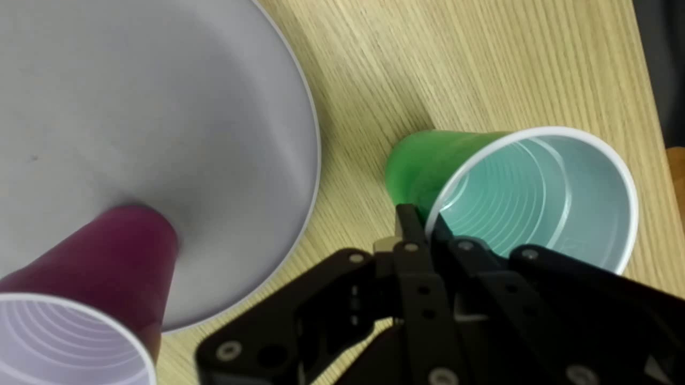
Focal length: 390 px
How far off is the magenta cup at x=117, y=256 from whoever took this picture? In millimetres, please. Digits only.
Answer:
193
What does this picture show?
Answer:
A black robotic gripper is at a green plastic cup on a wooden table, beside a grey plate with a dark magenta cup over it.
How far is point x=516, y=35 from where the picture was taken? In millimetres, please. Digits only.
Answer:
263
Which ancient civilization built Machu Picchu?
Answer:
The Inca
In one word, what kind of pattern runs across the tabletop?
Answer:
Woodgrain
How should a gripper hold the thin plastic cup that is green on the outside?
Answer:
Gently, without crushing it
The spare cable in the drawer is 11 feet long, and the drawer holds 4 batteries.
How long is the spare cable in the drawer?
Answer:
11 feet
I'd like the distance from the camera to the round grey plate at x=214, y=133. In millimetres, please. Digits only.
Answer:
256
